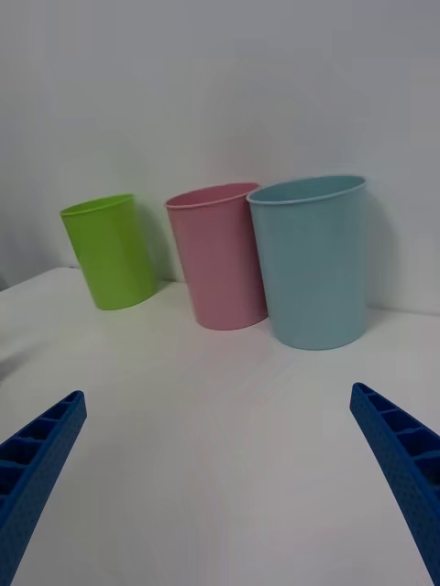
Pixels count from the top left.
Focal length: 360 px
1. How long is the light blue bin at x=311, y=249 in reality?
0.249 m
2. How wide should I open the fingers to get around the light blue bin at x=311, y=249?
0.135 m
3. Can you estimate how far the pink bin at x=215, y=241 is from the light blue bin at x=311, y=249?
0.148 m
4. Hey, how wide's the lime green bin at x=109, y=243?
0.136 m
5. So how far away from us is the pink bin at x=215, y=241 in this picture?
0.526 m
